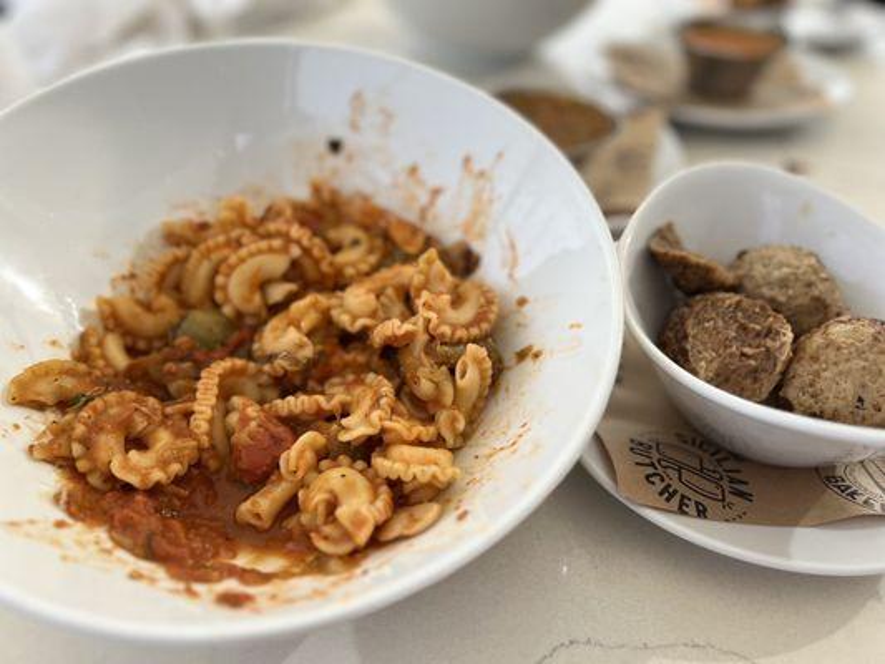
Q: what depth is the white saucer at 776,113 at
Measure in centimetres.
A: 103.8 centimetres
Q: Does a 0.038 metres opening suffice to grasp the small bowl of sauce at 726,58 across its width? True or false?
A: false
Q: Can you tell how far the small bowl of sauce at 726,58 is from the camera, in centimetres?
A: 102.5 centimetres
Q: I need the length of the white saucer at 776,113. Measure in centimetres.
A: 14.8 centimetres
